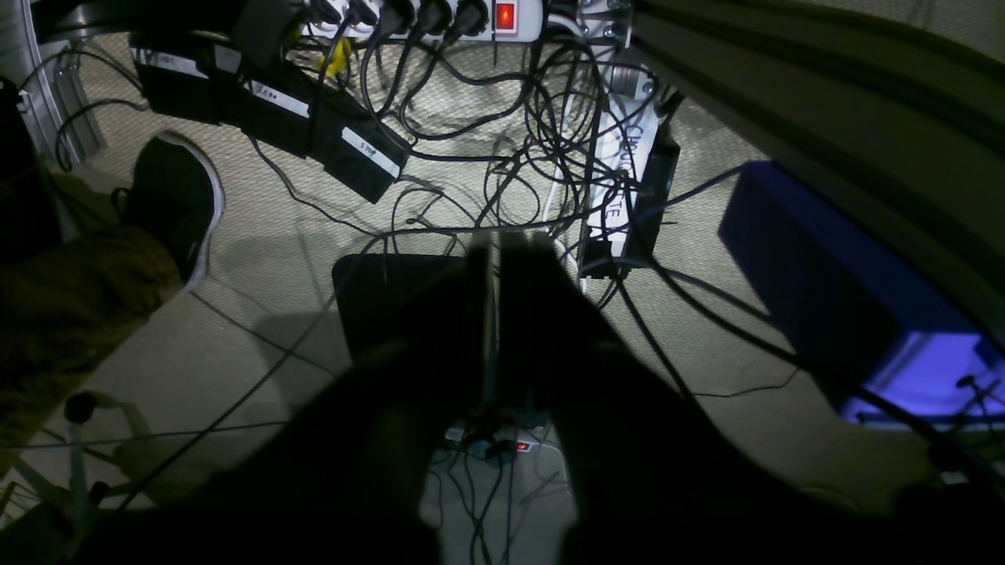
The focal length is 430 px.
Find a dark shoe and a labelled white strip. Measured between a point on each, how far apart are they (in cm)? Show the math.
Dark shoe: pixel (176, 195), depth ≈ 73.2 cm
Labelled white strip: pixel (350, 136), depth ≈ 61.4 cm
Gap in the image plane ≈ 35.2 cm
Depth gap = 73.2 - 61.4 = 11.8 cm
Distance = sqrt(gap in the image plane^2 + depth gap^2) = sqrt(35.2^2 + 11.8^2) = 37.1 cm
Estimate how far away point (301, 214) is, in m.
0.74
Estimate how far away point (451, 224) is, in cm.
73.3
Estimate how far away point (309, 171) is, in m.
0.70
